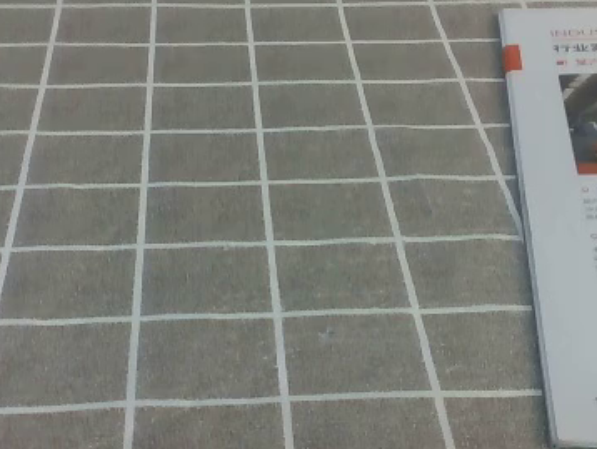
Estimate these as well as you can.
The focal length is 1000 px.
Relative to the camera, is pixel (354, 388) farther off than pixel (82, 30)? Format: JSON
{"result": false}
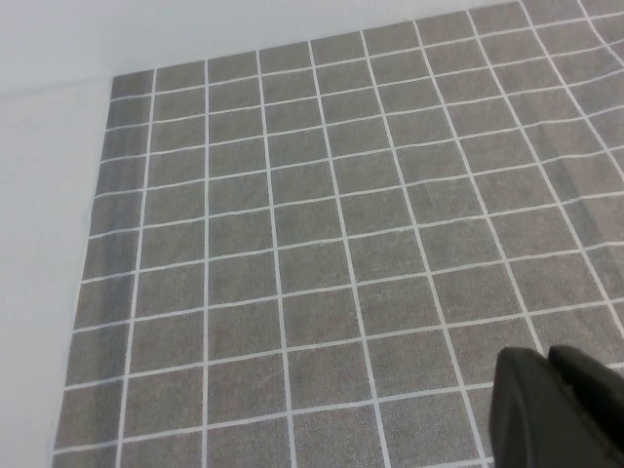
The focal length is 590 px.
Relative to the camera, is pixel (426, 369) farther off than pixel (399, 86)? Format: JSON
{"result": false}
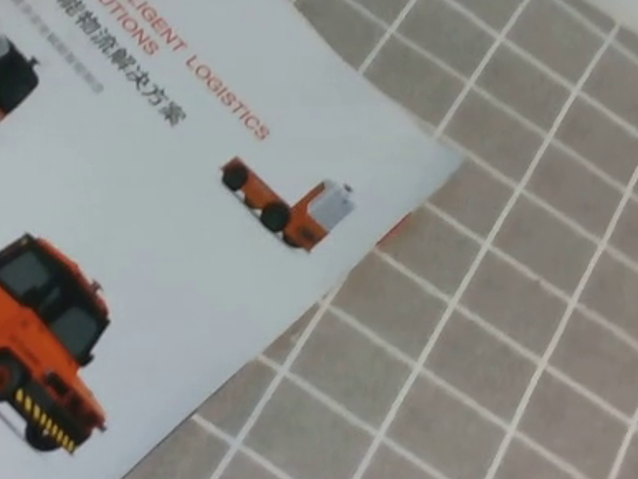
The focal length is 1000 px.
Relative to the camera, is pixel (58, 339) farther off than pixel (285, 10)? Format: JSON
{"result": false}
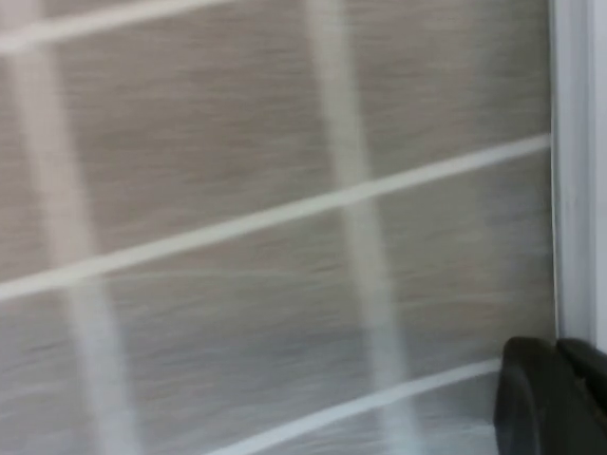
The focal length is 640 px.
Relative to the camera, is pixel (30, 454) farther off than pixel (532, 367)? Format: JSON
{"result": true}
